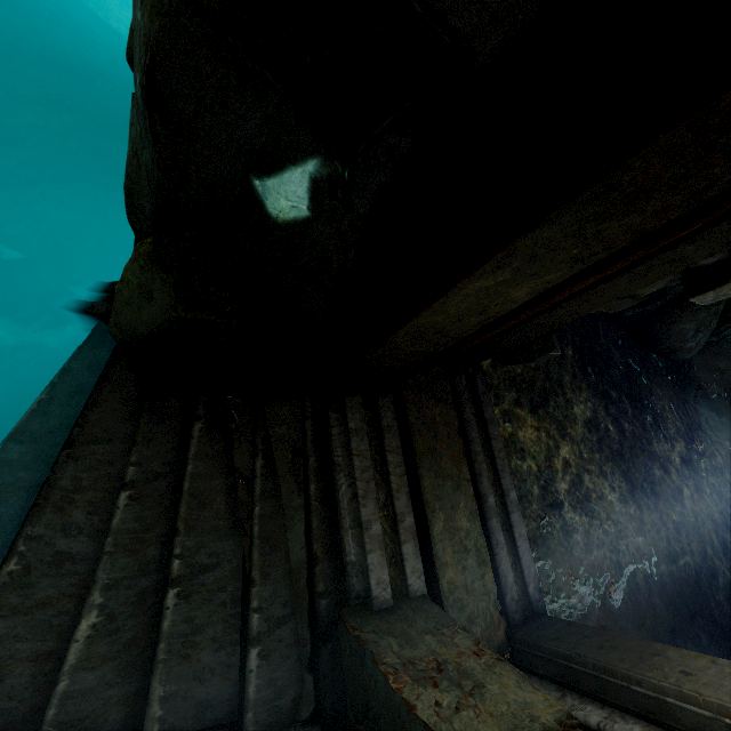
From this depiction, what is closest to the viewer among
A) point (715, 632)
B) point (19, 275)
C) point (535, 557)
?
point (535, 557)

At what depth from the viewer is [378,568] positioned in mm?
2760

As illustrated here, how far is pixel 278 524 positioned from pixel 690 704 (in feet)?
9.33

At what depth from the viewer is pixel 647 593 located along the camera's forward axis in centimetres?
422

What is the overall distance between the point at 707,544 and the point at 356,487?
5.73 meters

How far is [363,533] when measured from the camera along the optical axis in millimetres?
2803

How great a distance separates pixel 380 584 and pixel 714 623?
16.4ft

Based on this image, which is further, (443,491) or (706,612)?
(706,612)

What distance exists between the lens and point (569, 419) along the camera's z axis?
15.3 feet

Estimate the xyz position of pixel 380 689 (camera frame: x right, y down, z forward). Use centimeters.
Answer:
(9, 187, 211)

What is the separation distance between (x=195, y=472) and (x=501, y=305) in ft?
9.40

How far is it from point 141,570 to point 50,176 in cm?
514

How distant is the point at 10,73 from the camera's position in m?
5.04

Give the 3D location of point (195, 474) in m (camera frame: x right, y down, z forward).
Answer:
(-1.50, 0.96, 3.23)

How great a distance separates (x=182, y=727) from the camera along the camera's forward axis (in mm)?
2643

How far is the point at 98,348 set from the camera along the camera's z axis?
3928 millimetres

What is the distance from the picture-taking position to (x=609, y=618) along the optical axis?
3797mm

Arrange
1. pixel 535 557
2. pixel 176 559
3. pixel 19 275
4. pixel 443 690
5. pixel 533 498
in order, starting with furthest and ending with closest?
pixel 19 275, pixel 533 498, pixel 535 557, pixel 176 559, pixel 443 690

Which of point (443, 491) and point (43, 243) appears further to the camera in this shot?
point (43, 243)

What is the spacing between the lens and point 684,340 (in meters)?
6.47

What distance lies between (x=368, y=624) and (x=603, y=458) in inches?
151

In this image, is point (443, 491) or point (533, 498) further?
point (533, 498)

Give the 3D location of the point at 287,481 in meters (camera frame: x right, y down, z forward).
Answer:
(-0.69, 1.03, 3.25)
